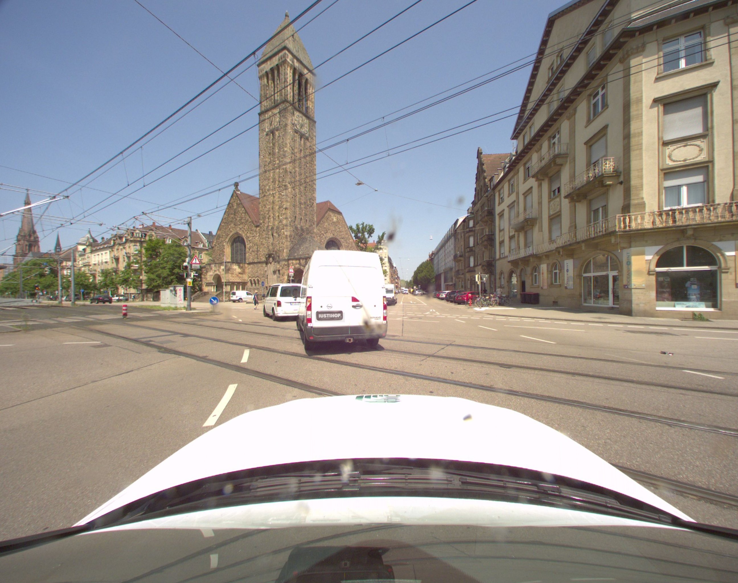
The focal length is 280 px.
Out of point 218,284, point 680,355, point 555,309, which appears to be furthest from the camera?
point 218,284

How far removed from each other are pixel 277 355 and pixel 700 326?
714 inches

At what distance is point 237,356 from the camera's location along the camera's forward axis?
644 cm

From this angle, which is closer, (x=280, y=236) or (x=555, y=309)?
(x=555, y=309)

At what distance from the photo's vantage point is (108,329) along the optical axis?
11.7 metres

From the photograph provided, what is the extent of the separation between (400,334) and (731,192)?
18.0 m

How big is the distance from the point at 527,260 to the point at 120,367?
1209 inches

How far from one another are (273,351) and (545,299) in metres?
25.3

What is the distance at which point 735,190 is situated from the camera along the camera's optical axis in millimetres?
13265

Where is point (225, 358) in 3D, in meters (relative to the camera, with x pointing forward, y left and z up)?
(6.34, 3.41, -1.56)

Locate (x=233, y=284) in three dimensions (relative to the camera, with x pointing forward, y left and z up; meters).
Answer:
(48.14, 24.57, 0.92)

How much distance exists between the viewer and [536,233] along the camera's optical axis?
2657 cm

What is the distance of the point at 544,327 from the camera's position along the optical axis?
11779 millimetres

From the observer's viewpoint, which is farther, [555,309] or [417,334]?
[555,309]

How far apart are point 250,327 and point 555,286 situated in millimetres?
23423

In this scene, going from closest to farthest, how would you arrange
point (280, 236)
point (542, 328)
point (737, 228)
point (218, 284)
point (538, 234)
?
point (542, 328) < point (737, 228) < point (538, 234) < point (280, 236) < point (218, 284)

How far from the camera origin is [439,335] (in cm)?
935

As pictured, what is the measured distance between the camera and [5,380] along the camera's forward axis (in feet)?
16.3

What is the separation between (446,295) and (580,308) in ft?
73.5

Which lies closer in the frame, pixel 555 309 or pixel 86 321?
pixel 86 321

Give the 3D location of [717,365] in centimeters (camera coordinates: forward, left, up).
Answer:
(537, -669, -145)

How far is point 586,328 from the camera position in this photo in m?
11.7

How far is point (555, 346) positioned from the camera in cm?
737
